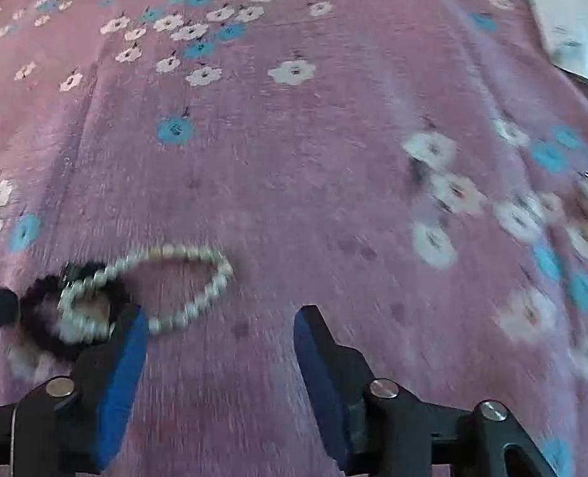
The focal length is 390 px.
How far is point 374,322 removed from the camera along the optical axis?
0.146 meters

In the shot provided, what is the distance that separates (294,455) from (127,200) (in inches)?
5.63

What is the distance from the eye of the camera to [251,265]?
16.1cm

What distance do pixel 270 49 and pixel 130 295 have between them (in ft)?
0.552

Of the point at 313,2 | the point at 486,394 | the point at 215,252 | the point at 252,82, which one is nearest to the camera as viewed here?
the point at 486,394

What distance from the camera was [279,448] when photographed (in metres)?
0.128

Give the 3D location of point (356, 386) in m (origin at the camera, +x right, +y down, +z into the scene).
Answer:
(0.015, 0.034, 0.084)

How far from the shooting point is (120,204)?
0.180 meters

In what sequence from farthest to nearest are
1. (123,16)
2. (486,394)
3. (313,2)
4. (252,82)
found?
1. (123,16)
2. (313,2)
3. (252,82)
4. (486,394)

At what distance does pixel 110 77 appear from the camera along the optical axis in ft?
0.748

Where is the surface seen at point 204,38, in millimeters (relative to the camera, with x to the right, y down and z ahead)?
(-58, -139, 236)

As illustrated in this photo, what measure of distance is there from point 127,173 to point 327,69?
128mm

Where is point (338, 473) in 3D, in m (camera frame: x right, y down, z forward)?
(0.020, 0.086, 0.122)

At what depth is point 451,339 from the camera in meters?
0.140

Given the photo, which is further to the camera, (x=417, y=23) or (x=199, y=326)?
(x=417, y=23)

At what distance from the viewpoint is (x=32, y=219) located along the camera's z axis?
0.181 metres

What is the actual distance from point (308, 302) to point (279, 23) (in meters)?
0.189

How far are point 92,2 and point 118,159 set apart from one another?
0.788ft

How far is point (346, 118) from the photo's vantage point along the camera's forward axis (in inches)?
7.51

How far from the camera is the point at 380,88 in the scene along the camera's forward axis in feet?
0.649

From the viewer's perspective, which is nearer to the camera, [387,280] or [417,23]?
[387,280]

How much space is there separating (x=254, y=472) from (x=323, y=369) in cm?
6.6

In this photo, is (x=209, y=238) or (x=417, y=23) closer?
(x=209, y=238)
